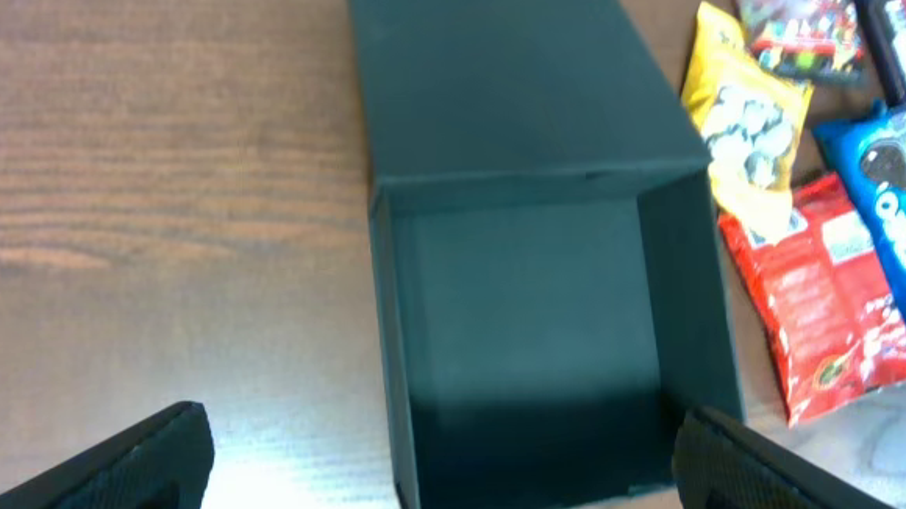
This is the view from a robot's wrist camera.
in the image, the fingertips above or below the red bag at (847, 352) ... below
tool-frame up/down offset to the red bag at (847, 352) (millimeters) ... 154 down
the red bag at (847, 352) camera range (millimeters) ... 363
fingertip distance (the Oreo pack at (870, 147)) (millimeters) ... 440
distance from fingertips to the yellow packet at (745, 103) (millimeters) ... 375
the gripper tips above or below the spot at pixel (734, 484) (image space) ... above
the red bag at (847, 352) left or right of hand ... right
